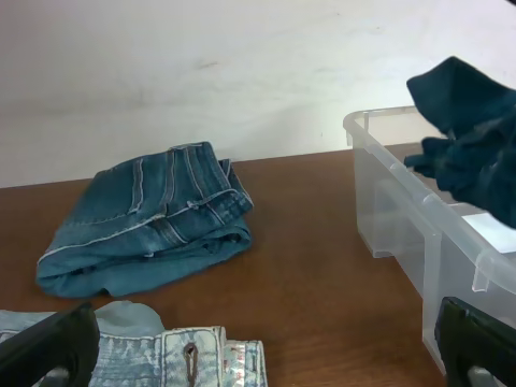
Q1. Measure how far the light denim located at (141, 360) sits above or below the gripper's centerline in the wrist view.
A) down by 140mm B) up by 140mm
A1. A)

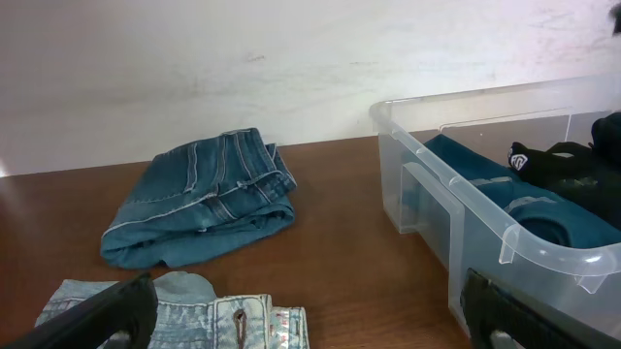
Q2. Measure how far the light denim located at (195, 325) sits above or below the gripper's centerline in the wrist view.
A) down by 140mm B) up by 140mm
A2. A)

